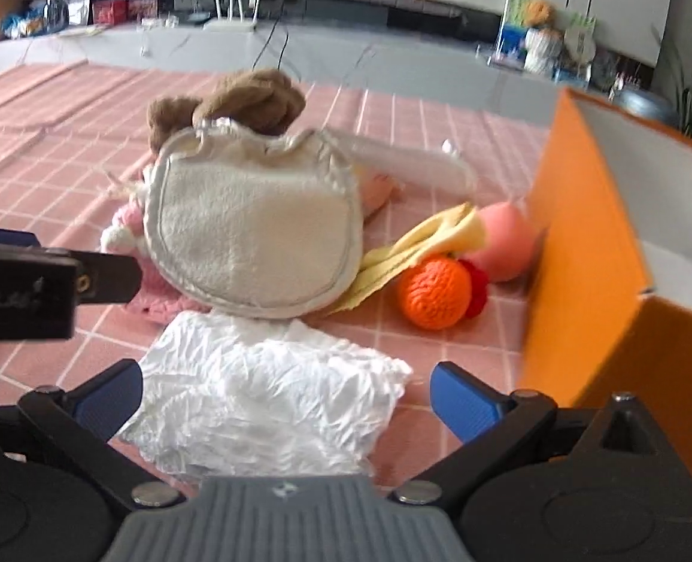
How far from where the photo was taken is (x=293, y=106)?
0.36 metres

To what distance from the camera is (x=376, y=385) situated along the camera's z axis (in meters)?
0.18

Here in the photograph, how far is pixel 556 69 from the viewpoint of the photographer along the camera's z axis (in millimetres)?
1439

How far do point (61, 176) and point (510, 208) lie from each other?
0.37 meters

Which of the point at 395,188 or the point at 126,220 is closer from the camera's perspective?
the point at 126,220

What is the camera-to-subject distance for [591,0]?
4.381ft

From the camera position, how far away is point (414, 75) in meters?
1.47

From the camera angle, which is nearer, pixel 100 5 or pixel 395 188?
pixel 395 188

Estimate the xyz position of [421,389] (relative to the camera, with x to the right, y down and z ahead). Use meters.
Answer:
(0.039, 0.055, 0.222)

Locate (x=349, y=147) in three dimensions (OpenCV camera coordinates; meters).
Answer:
(0.005, -0.116, 0.378)

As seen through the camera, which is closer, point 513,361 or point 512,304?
point 513,361

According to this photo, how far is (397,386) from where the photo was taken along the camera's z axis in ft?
0.61

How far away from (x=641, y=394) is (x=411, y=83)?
1555 millimetres

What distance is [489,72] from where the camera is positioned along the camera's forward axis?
4.634ft

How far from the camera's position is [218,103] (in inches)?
12.05

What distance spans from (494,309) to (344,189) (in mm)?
121

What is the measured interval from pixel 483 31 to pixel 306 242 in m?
1.73

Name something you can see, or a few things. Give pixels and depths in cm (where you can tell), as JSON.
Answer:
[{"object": "cream bib", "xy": [254, 237], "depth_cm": 23.1}, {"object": "orange knitted ball", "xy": [436, 291], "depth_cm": 23.3}, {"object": "white crumpled cloth", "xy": [272, 394], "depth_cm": 17.9}, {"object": "clear plastic bag", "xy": [409, 160]}, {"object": "open orange box", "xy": [595, 273], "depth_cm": 16.1}, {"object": "yellow cloth", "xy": [421, 243], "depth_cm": 25.6}]
